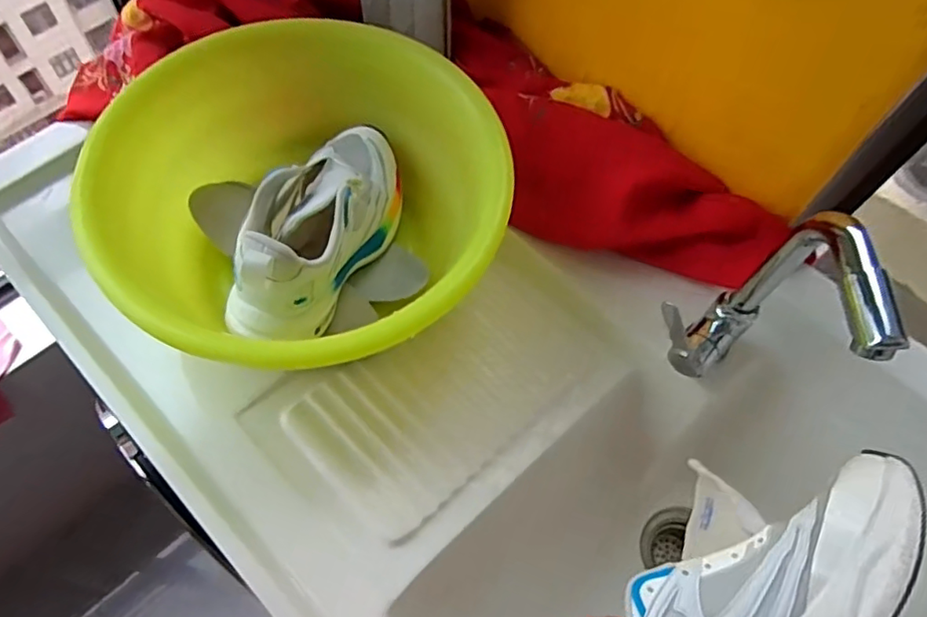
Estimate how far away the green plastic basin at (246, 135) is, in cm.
60.9
